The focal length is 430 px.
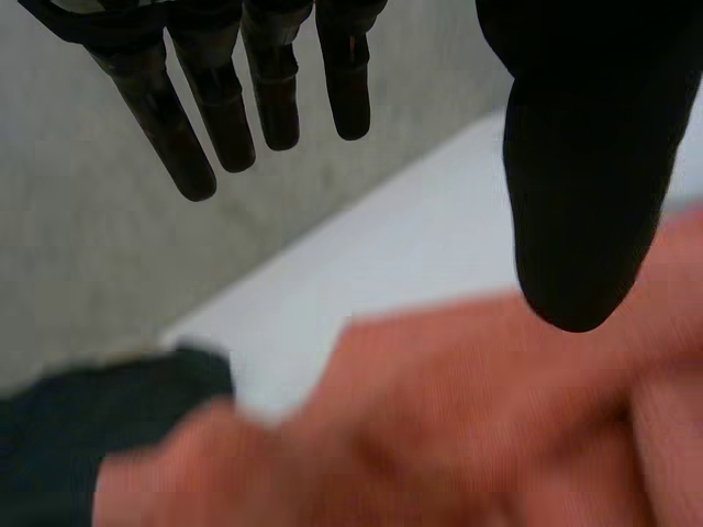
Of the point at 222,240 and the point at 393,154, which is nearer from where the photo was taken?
the point at 222,240

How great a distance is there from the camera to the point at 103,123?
1.940 ft

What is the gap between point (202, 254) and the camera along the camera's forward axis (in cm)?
68.5

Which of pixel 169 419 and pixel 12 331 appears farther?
pixel 12 331

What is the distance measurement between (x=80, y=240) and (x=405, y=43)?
2.247 ft

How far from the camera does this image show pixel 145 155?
24.56 inches

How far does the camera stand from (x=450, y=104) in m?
0.937

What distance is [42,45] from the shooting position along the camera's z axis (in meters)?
0.545

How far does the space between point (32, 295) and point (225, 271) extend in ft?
0.857

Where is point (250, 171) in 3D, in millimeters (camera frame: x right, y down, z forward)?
(-168, -158, 712)

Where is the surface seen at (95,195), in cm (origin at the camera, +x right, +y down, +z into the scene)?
(-35.8, -9.9, 59.6)

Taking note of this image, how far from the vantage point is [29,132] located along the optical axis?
0.548m

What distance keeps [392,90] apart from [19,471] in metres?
0.801

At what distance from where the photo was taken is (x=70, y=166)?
0.576 metres

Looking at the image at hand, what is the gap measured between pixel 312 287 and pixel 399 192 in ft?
0.940

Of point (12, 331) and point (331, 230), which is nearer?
point (12, 331)

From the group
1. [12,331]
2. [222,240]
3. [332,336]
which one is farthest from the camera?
[222,240]

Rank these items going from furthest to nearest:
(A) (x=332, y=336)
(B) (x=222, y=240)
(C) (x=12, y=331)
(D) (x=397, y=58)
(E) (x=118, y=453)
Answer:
(D) (x=397, y=58) → (B) (x=222, y=240) → (C) (x=12, y=331) → (A) (x=332, y=336) → (E) (x=118, y=453)

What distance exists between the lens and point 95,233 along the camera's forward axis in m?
0.601

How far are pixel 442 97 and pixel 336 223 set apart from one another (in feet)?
1.293

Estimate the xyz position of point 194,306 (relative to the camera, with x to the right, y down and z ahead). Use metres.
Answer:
(-0.252, 0.064, 0.689)

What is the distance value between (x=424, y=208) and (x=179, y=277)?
0.390m

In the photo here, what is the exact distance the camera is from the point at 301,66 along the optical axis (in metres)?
0.740
